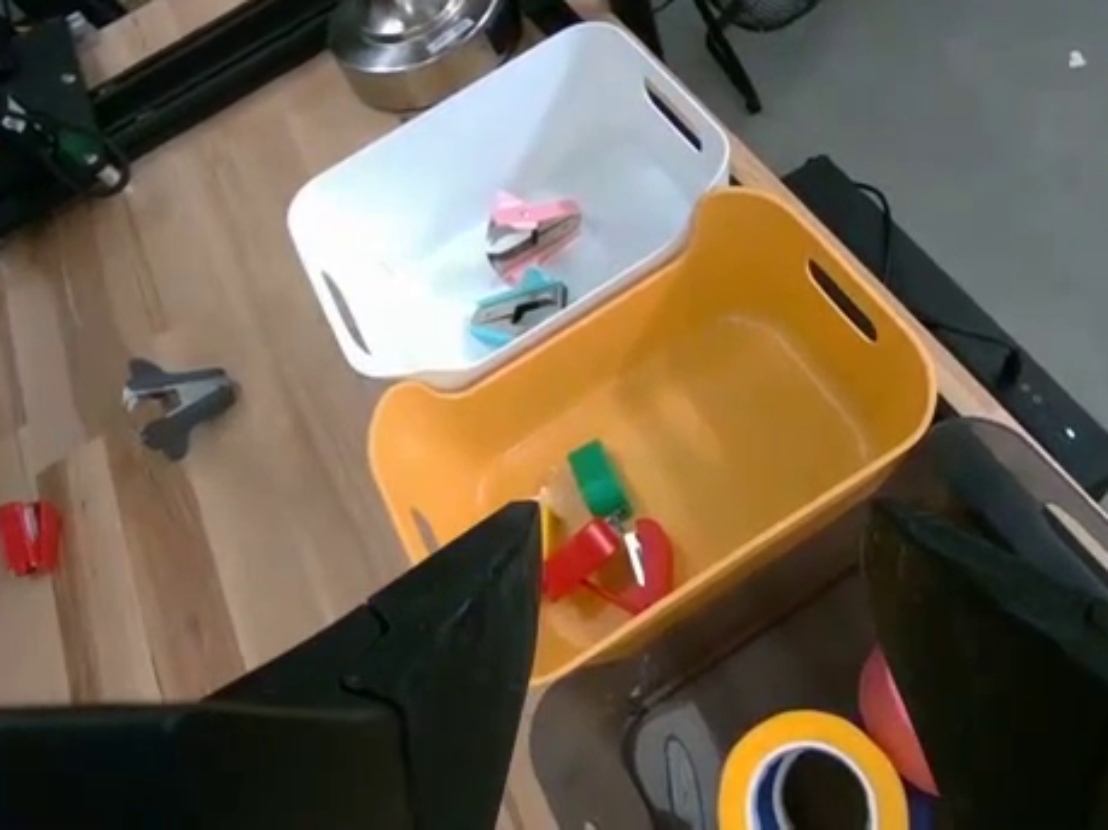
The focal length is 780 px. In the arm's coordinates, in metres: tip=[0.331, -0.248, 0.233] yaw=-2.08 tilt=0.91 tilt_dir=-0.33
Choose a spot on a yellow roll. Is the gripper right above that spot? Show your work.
Yellow roll: at (800, 732)
Spot straight below the gripper: (791, 717)
Error right in the image ≈ 0.002 m
Error up in the image ≈ -0.005 m
Image right, in the arm's axes = (cos(yaw), sin(yaw)) = (cos(-2.08), sin(-2.08)) = (-0.487, -0.873)
Image up, in the arm's axes = (-sin(yaw), cos(yaw)) = (0.873, -0.487)
Move = error right × image right + error up × image up = 0.002 × (-0.487, -0.873) + (-0.005) × (0.873, -0.487) = (-0.005, 0.001) m
Target = tip + move = (0.331, -0.248) + (-0.005, 0.001) = (0.326, -0.247) m
Distance to move = √((-0.005)² + 0.001²) = 0.005 m
Lined up (within 0.02 m)? 0.005 < 0.02, so yes
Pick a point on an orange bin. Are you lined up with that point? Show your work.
Orange bin: at (747, 382)
Spot straight below the gripper: (791, 717)
Error right in the image ≈ -0.009 m
Error up in the image ≈ 0.158 m
Image right, in the arm's axes = (cos(yaw), sin(yaw)) = (cos(-2.08), sin(-2.08)) = (-0.487, -0.873)
Image up, in the arm's axes = (-sin(yaw), cos(yaw)) = (0.873, -0.487)
Move = error right × image right + error up × image up = -0.009 × (-0.487, -0.873) + 0.158 × (0.873, -0.487) = (0.142, -0.069) m
Target = tip + move = (0.331, -0.248) + (0.142, -0.069) = (0.473, -0.317) m
Distance to move = √(0.142² + (-0.069)²) = 0.158 m
Lined up (within 0.02 m)? 0.158 ≥ 0.02, so no
